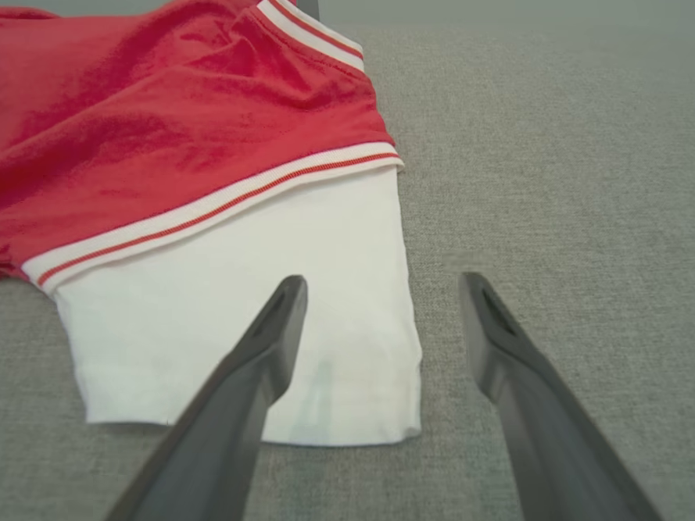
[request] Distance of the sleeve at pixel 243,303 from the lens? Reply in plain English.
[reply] From the lens, the sleeve at pixel 243,303 is about 146 millimeters away.
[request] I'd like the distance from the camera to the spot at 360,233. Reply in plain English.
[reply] The image puts the spot at 360,233 at a depth of 163 millimeters.
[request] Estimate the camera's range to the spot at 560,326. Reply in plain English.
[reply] The image puts the spot at 560,326 at a depth of 139 millimeters.
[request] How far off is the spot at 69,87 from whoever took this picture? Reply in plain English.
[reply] Looking through the camera, the spot at 69,87 is about 204 millimeters away.
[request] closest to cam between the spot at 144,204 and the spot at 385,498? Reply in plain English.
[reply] Looking at the spot at 144,204 and the spot at 385,498, the camera sits closer to the spot at 385,498.
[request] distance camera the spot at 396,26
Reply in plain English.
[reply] The spot at 396,26 sits 338 millimeters from the camera.
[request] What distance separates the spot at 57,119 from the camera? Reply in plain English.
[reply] Relative to the camera, the spot at 57,119 sits at a depth of 198 millimeters.
